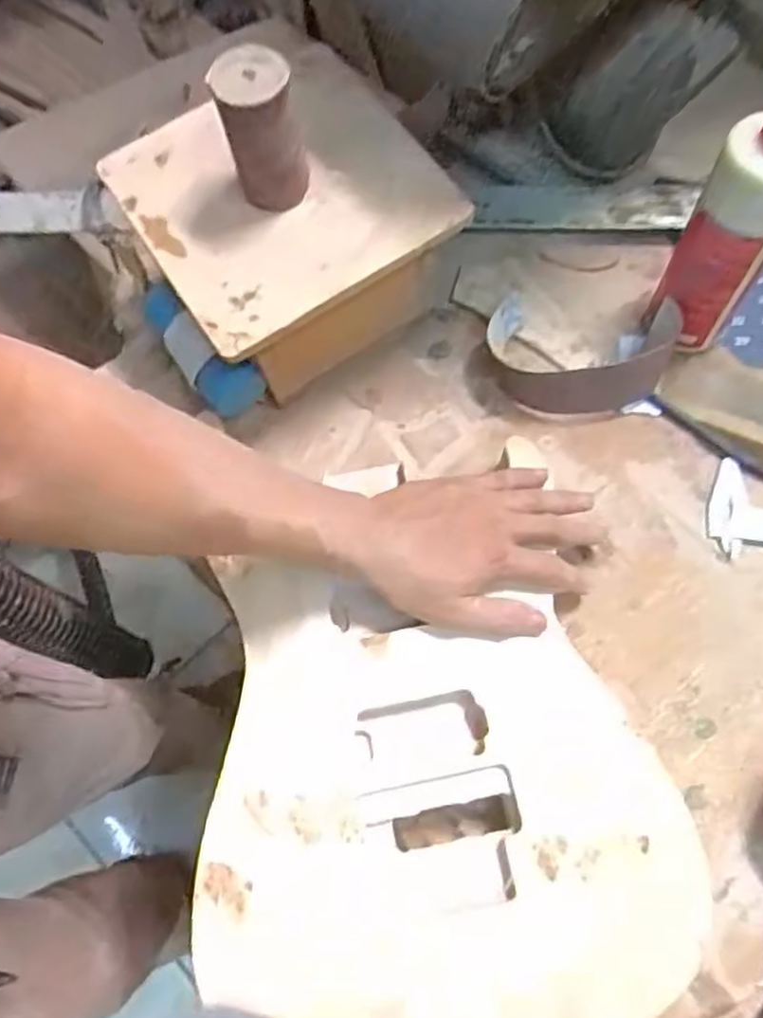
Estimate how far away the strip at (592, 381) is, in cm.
59.4
